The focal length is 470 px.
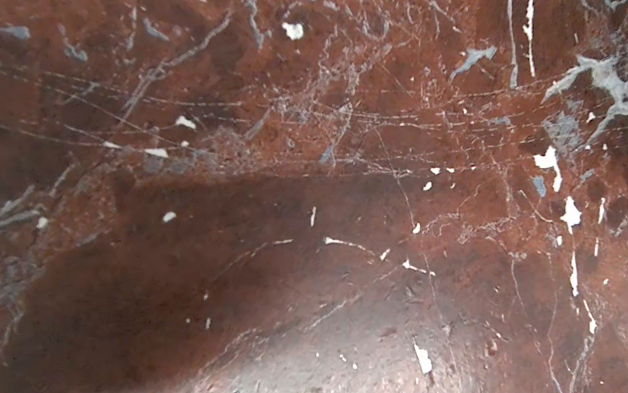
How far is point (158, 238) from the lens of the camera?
14.2cm

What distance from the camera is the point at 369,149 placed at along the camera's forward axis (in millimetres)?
158

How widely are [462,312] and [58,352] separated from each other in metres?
0.128

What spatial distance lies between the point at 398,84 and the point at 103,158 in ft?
0.304

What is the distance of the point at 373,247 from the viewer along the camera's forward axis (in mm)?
159

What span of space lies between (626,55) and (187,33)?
0.174m

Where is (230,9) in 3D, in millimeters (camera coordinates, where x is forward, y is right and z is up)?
(146, -24, 51)

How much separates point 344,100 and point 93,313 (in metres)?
0.094

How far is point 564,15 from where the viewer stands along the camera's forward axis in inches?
6.96

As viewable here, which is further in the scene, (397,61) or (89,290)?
(397,61)

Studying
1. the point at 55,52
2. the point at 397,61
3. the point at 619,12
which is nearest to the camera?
the point at 55,52

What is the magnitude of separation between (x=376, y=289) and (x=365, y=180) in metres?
0.035

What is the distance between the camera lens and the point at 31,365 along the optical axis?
5.31 inches

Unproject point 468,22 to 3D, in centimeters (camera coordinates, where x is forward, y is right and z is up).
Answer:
(16.6, 5.6, 5.8)

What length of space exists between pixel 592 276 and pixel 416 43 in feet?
0.385

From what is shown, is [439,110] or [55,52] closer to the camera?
[55,52]

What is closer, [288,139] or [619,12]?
[288,139]

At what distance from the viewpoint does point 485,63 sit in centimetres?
16.8

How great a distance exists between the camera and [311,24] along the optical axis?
15.2 centimetres

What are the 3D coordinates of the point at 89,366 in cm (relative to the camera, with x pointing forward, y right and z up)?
(13.8, -6.1, -4.4)

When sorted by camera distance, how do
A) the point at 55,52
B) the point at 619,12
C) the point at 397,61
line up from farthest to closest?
the point at 619,12 > the point at 397,61 > the point at 55,52

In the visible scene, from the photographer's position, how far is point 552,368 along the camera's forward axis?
0.180 m

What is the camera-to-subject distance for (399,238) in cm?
16.1
